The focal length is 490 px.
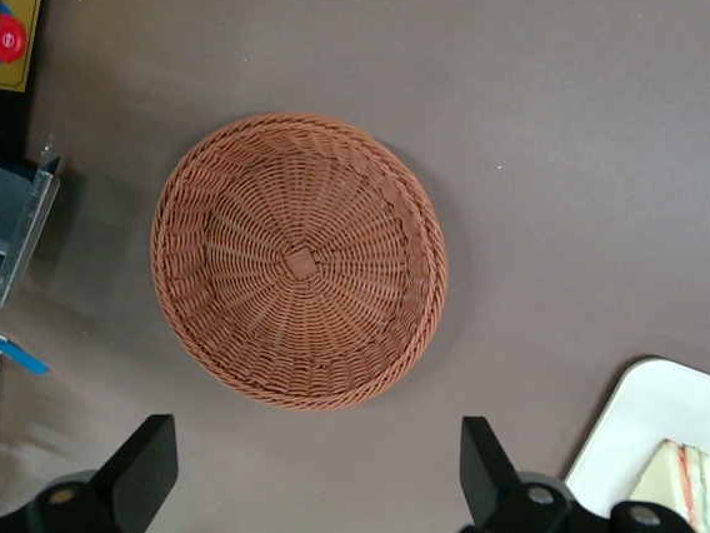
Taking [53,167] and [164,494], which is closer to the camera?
[164,494]

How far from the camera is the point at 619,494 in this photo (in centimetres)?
51.4

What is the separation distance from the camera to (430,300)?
1.437 ft

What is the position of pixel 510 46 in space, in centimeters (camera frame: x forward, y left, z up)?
(42.8, -13.8, 19.5)

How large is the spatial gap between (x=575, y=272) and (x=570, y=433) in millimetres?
177

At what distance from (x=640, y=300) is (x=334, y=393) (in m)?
0.312

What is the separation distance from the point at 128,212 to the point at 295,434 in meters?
0.319

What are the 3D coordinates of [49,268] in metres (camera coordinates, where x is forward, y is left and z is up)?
(0.577, 0.365, -0.002)

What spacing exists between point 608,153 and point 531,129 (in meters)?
0.071

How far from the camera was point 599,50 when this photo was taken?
416 millimetres

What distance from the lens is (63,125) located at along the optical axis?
0.526 metres

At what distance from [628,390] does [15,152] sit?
69.7 centimetres

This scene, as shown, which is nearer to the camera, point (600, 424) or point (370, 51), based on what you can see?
point (370, 51)

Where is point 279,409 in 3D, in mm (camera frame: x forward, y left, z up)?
(569, 89, -168)

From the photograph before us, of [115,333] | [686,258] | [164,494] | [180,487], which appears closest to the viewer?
[164,494]

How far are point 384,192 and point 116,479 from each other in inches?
14.75

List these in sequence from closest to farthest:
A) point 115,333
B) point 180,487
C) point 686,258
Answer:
point 686,258 < point 115,333 < point 180,487

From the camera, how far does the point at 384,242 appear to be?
478 mm

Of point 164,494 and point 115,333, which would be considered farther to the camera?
point 115,333

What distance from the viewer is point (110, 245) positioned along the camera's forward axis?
1.819 feet

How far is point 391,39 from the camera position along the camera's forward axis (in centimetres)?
44.4

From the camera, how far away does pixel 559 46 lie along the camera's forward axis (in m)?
0.422

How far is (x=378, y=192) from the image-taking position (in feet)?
1.526
